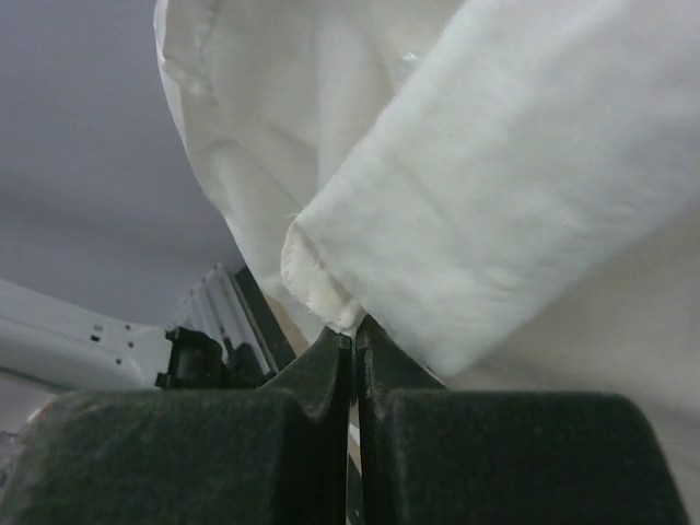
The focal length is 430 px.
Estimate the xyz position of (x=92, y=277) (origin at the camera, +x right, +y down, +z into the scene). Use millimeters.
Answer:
(-397, 13, 638)

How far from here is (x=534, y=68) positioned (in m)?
0.091

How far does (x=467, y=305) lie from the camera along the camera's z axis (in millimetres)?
115

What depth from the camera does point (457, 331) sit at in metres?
0.117

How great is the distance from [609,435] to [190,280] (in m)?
0.748

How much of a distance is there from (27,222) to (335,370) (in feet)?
2.119

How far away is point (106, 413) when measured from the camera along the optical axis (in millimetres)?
33

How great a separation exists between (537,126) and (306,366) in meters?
0.072

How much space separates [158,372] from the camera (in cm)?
38.5

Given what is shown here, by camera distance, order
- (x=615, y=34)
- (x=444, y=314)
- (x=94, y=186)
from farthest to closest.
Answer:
(x=94, y=186) → (x=444, y=314) → (x=615, y=34)

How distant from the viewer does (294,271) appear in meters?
0.127

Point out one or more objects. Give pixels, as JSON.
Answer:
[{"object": "shirt", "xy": [525, 197]}]

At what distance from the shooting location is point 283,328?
0.568m

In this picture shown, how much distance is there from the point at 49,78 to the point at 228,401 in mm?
625

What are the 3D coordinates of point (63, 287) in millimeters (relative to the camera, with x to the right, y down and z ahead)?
(-433, 28, 626)

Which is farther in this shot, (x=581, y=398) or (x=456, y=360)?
(x=456, y=360)

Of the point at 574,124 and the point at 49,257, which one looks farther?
the point at 49,257

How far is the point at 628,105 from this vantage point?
8.5cm
